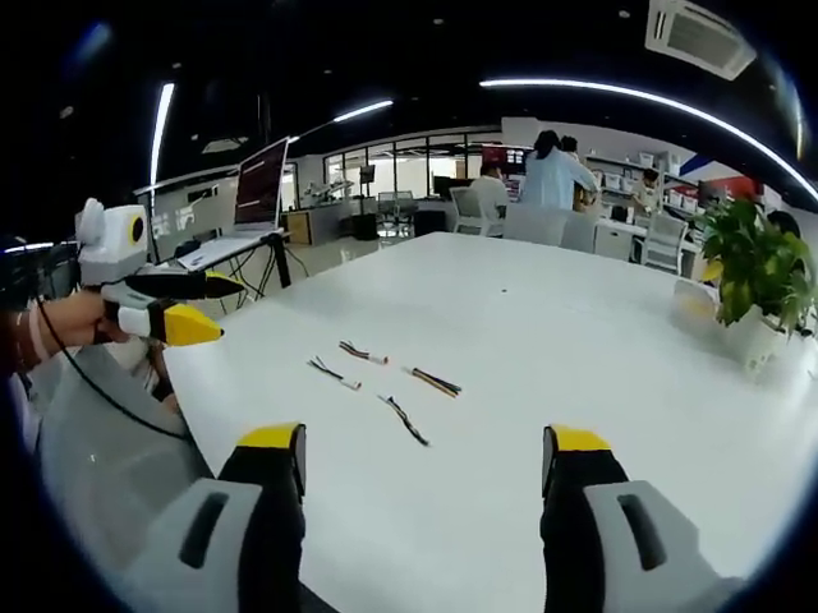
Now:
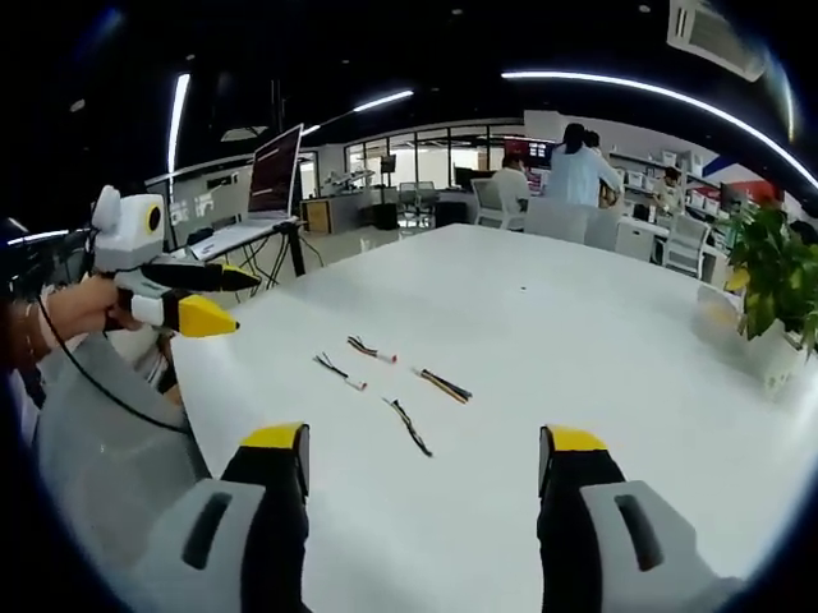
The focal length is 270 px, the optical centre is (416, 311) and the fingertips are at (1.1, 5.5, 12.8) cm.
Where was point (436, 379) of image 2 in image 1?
[427, 377]
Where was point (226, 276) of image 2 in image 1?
[210, 283]
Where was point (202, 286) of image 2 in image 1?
[187, 295]
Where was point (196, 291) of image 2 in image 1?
[180, 300]
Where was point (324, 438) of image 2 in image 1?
[320, 438]
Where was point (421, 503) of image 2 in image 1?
[422, 492]
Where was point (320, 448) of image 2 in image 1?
[316, 449]
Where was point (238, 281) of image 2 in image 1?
[222, 288]
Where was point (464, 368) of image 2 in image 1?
[452, 367]
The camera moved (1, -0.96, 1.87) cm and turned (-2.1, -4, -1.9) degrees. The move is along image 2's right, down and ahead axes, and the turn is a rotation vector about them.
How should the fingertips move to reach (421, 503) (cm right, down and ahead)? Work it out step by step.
Same point in image 1: (422, 492)
Lens distortion: too large to triangulate
Depth by eye ≈ 17.8 cm
Right of the camera ≈ 0.4 cm
Down from the camera ≈ 15.6 cm
Offset = (right, down, depth) − fingertips = (0.4, 15.6, 17.8) − (1.1, 5.5, 12.8) = (-0.7, 10.1, 5.0) cm
Between the fingers? no
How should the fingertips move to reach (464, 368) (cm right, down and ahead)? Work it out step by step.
Same point in image 1: (452, 367)
Lens distortion: small
Corrected for the turn = (452, 367) rotated by (2.1, 4, 1.9) degrees = (469, 359)
Shift in y = 359 − 368 = -9 px, too small to triangulate
Depth by eye ≈ 33.1 cm
Right of the camera ≈ 6.0 cm
Down from the camera ≈ 7.2 cm
Offset = (right, down, depth) − fingertips = (6.0, 7.2, 33.1) − (1.1, 5.5, 12.8) = (4.9, 1.7, 20.3) cm
Between the fingers? no
